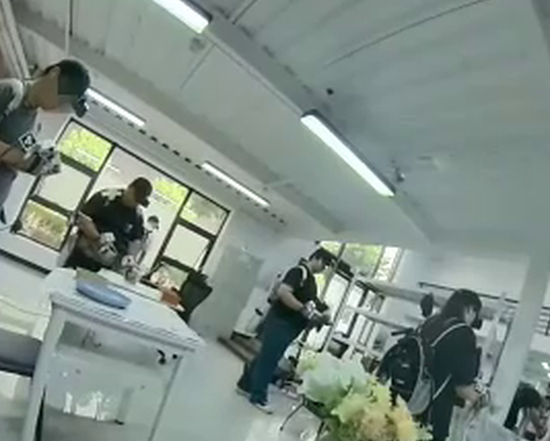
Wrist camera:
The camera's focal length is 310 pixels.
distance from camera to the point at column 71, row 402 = 1.58 meters
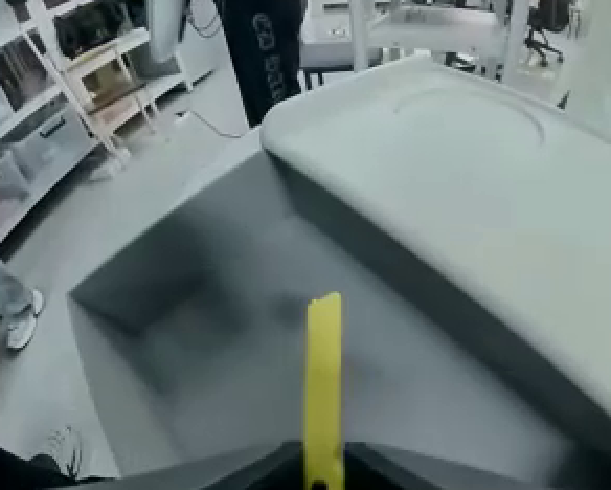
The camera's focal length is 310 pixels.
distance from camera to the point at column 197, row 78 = 2.74 meters
